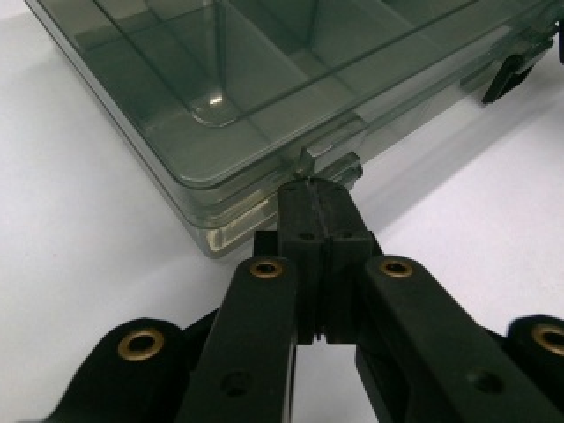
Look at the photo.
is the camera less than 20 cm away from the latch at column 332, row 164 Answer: yes
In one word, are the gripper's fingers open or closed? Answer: Closed
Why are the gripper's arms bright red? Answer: They aren't red; they're black.
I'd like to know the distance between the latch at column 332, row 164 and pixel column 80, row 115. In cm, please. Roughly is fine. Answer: roughly 11 cm
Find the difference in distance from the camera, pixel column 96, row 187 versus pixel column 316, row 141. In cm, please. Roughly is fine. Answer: roughly 4 cm
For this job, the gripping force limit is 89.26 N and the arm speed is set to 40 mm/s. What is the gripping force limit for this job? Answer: The gripping force limit is 89.26 N.
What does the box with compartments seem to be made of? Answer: Clear plastic
